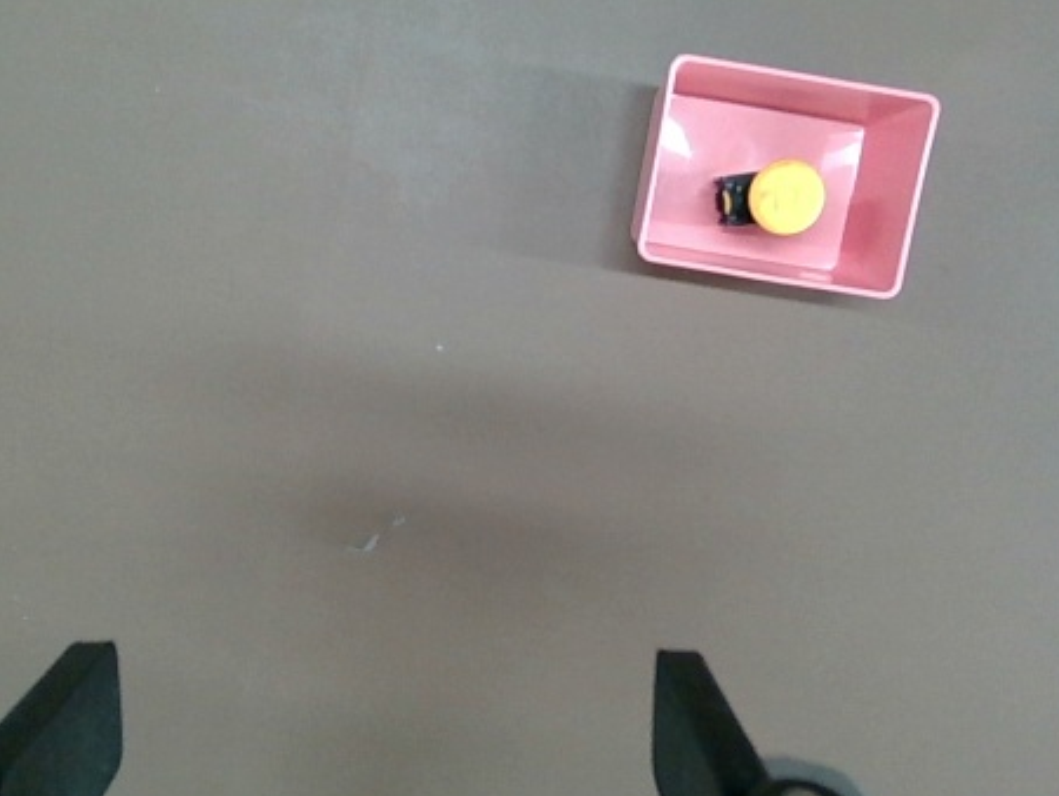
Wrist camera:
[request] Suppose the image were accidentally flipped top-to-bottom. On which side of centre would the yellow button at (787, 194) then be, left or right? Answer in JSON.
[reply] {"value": "right"}
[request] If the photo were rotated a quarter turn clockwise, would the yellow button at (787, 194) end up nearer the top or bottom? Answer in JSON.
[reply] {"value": "bottom"}
